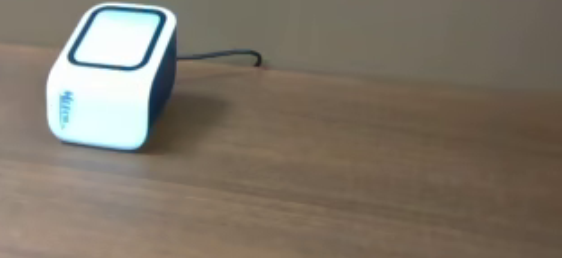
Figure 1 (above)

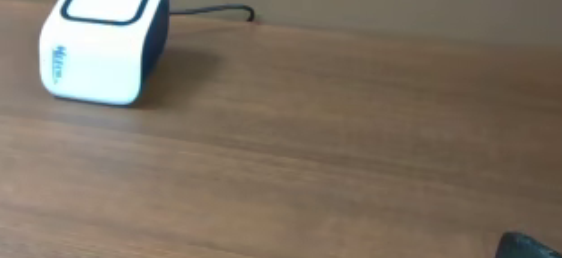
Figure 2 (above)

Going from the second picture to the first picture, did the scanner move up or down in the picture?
Down.
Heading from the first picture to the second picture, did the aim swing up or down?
Down.
